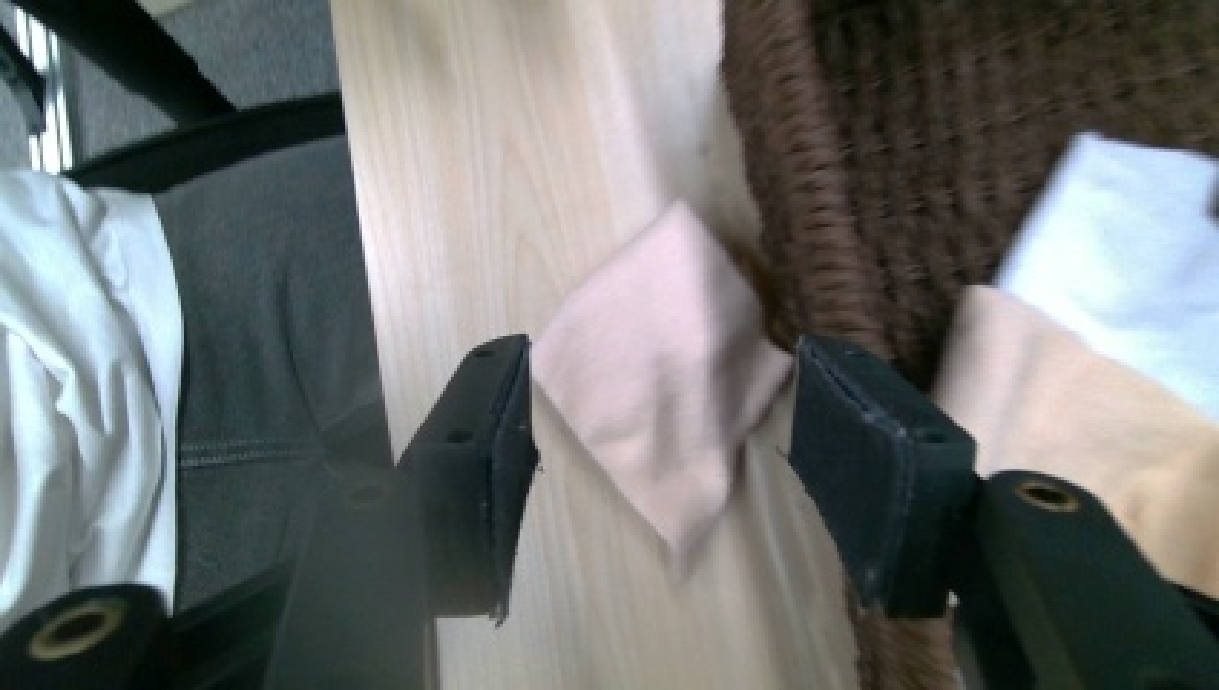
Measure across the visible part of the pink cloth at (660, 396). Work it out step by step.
Real span ≈ 8.1 cm
Edges: (589, 455), (760, 314)
Span in the image = sqrt((760 - 589)^2 + (455 - 314)^2) = 222 px
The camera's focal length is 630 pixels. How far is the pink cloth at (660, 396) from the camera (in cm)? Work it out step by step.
Depth = focal length * real span / span in the image = 630 * 8.1 / 222 = 23.0 cm
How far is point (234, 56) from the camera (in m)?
1.10
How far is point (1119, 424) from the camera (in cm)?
18.8
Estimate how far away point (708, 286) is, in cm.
22.2
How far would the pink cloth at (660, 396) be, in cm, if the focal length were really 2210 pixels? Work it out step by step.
Depth = focal length * real span / span in the image = 2210 * 8.1 / 222 = 80.6 cm
